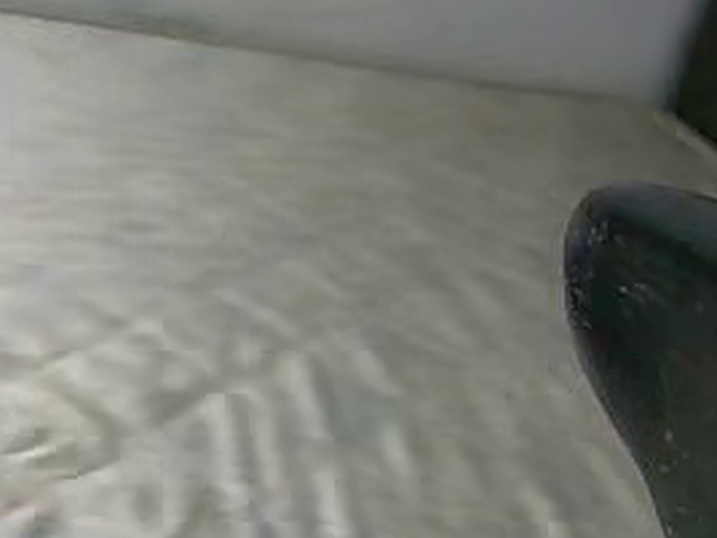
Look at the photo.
nearer the camera? the spot at (242, 330) or the spot at (68, 459)

the spot at (68, 459)

In terms of depth, which comes first from the camera: the spot at (319, 418) or the spot at (672, 421)?

the spot at (672, 421)

Can you see whether the spot at (552, 400) or the spot at (640, 421) is farther from the camera?

the spot at (552, 400)

Estimate the distance from the camera to the spot at (651, 416). Measure in centimeters. No need to be exact.

roughly 10 centimeters

Estimate the distance that separates the spot at (319, 418) and the spot at (68, 459). Measure in centimeters. No need to be exact.

roughly 19 centimeters

